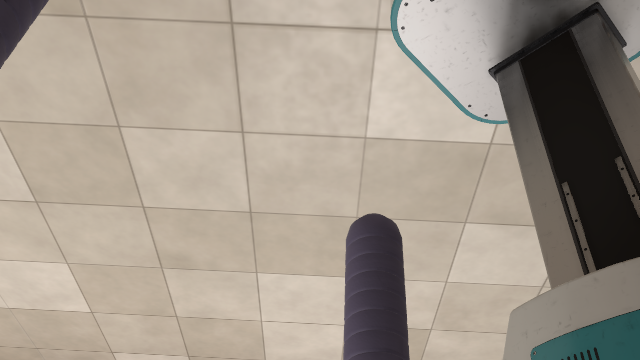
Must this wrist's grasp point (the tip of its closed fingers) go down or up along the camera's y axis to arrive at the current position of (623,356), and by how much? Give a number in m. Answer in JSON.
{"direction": "down", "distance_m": 0.221}

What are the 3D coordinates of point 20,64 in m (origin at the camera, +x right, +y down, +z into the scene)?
(-0.885, -0.341, 1.743)

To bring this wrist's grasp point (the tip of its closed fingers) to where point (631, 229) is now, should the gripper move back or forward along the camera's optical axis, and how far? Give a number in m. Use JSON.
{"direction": "forward", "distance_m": 0.781}

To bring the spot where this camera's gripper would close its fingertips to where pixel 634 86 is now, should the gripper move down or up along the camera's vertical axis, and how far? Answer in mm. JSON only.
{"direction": "up", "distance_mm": 136}

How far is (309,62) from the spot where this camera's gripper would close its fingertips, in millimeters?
1585

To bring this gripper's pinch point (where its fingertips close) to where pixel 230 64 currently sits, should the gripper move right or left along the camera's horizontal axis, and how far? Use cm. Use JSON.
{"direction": "left", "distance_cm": 26.0}

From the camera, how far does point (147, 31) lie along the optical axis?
5.381ft

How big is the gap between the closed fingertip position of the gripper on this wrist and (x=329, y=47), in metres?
1.552

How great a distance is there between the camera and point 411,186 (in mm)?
2054

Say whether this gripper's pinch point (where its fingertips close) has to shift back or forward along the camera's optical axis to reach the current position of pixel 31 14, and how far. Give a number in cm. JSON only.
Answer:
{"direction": "back", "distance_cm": 2.3}

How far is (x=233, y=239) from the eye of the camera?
7.620 feet

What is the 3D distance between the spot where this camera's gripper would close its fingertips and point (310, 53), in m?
1.567

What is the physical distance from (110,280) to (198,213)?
66.6 centimetres

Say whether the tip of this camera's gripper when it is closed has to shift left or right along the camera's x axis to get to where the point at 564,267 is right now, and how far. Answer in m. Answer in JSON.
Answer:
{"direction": "right", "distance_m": 0.400}

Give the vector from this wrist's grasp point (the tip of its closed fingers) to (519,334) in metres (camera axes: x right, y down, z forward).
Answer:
(0.252, 0.229, 0.611)

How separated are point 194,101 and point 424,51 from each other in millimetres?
786

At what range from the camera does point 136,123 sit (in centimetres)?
189.4

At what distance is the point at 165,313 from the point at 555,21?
2.165 metres

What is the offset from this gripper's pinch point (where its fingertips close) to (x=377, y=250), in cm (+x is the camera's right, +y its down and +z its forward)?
(1.5, 5.3, 2.8)

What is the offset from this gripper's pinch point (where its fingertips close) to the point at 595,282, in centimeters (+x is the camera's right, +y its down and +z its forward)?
(32.5, 15.4, 56.1)
